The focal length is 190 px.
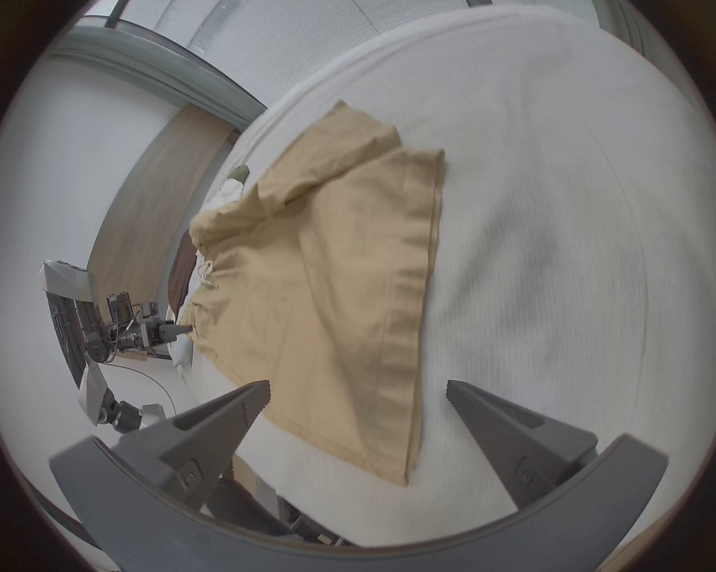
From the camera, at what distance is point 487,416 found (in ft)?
0.180

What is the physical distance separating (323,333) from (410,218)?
0.112 metres

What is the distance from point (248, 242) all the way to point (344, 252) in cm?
22.1

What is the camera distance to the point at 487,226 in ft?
0.329

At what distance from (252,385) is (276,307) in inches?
5.42

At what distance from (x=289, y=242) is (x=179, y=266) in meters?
0.560

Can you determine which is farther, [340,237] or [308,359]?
[308,359]

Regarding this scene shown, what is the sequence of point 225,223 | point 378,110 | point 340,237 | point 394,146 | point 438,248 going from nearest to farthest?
point 438,248
point 340,237
point 394,146
point 378,110
point 225,223

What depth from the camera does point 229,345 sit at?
10.17 inches

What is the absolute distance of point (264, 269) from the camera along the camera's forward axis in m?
0.243

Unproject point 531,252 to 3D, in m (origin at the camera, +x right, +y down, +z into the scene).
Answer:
(0.095, -0.019, 0.083)

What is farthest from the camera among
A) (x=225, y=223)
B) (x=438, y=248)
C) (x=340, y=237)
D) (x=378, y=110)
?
(x=225, y=223)

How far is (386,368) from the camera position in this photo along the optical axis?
0.334 ft

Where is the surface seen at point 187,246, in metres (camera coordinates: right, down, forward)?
(-0.565, -0.133, 0.504)

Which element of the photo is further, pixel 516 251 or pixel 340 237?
pixel 340 237

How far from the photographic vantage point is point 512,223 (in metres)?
0.092

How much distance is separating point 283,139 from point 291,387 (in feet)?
1.655

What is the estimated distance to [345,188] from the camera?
0.148m

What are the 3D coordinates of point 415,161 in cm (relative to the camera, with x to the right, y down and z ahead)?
(4.5, -9.8, 13.2)

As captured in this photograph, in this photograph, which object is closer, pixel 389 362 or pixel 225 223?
pixel 389 362

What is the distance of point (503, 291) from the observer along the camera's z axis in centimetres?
8.9

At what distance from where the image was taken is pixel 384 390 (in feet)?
0.331

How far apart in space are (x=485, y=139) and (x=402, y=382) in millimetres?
184
